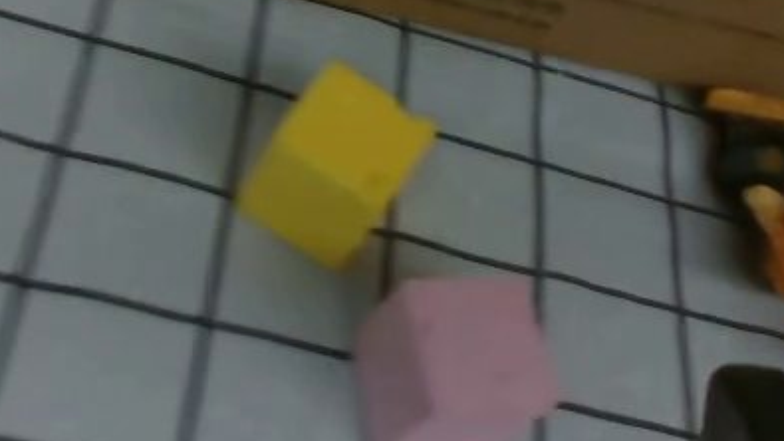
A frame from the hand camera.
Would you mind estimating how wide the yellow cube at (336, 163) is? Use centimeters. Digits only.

3.6

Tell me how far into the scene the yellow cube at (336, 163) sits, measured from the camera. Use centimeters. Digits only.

31.4

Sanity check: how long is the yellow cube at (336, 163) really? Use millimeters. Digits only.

50

